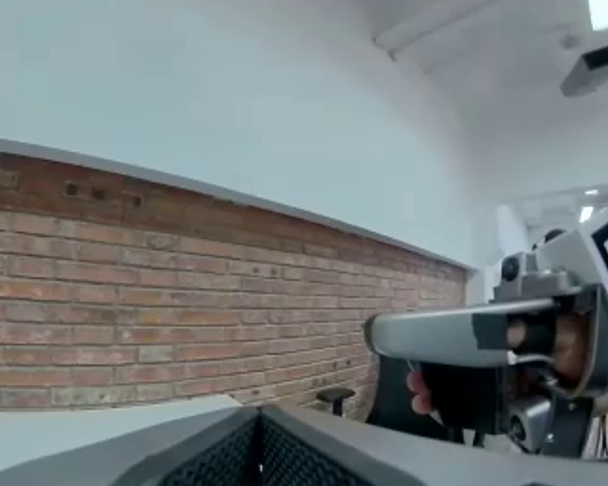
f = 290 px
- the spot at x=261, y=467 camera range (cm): 8.8
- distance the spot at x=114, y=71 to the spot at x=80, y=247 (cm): 49.0
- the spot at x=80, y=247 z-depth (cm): 62.3
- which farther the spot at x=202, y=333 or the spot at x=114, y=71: spot at x=202, y=333
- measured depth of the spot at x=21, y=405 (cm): 43.5
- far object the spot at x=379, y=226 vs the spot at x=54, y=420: spot at x=379, y=226
